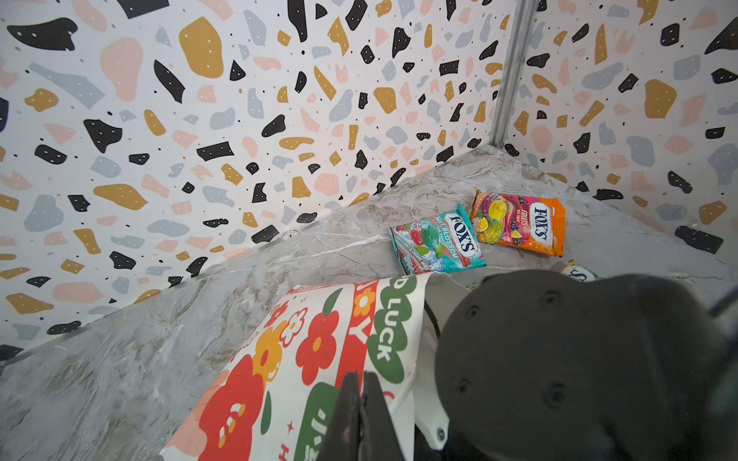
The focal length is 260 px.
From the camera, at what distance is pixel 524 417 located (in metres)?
0.07

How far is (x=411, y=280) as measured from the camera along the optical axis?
5.98 inches

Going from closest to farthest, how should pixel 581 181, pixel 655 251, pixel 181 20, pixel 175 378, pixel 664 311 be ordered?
pixel 664 311
pixel 181 20
pixel 175 378
pixel 655 251
pixel 581 181

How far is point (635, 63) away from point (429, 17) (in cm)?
36.5

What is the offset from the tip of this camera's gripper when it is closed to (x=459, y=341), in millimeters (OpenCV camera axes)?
(37, -16, 5)

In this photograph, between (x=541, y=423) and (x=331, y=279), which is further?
(x=331, y=279)

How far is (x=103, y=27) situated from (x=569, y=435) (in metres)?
0.54

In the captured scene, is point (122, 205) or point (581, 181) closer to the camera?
point (122, 205)

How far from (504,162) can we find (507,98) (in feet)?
0.51

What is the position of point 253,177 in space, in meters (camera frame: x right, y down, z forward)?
(-0.217, -0.121, 0.504)

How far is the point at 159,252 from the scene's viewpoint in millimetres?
501

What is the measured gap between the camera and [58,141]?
1.159ft

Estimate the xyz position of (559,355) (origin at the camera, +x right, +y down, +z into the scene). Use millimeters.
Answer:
(55, 29, 72)

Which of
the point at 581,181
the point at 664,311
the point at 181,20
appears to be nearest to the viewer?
the point at 664,311

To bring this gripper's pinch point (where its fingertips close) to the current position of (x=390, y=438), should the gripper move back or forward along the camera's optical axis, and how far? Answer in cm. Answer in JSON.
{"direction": "back", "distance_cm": 3.0}

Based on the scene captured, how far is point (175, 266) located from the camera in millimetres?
531

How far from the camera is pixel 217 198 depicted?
1.622 ft

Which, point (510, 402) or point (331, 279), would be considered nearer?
point (510, 402)

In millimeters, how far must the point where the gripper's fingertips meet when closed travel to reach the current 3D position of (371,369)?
21

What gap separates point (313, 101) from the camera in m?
0.47

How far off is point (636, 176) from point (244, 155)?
755 millimetres

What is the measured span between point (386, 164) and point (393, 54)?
21.0cm

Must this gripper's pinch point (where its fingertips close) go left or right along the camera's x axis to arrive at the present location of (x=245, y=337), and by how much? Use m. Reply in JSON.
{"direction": "left", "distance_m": 0.196}

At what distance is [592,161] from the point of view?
56.3 cm

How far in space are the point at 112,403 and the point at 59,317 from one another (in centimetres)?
23.1

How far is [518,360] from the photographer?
0.08 meters

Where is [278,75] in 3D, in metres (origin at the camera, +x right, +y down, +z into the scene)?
(-0.142, -0.261, 0.428)
